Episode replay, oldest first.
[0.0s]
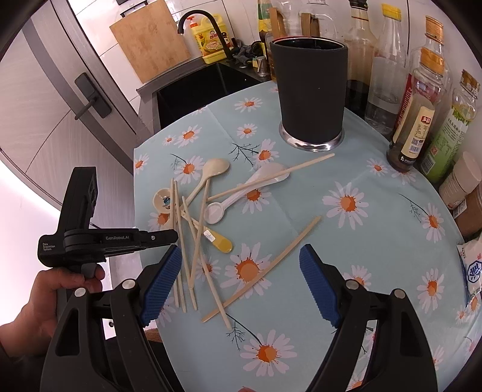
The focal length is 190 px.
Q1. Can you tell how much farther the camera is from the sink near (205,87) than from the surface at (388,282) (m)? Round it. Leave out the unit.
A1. 0.57

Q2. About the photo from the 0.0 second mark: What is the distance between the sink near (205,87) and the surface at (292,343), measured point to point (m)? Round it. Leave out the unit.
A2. 0.91

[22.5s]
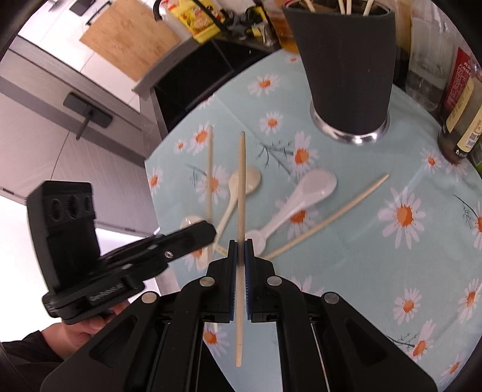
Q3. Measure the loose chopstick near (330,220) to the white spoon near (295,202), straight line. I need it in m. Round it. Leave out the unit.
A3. 0.04

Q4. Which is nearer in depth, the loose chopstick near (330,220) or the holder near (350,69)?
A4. holder

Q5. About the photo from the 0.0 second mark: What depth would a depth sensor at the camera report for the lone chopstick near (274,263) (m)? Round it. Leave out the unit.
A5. 0.20

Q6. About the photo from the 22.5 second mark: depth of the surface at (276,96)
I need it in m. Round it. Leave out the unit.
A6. 0.27

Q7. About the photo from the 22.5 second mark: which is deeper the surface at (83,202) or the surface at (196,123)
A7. surface at (196,123)

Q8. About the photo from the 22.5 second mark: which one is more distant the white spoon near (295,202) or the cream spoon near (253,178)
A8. cream spoon

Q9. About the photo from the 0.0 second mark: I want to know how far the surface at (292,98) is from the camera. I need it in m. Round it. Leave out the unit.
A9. 0.22

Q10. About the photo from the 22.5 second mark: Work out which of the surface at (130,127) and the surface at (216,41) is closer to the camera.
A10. surface at (216,41)

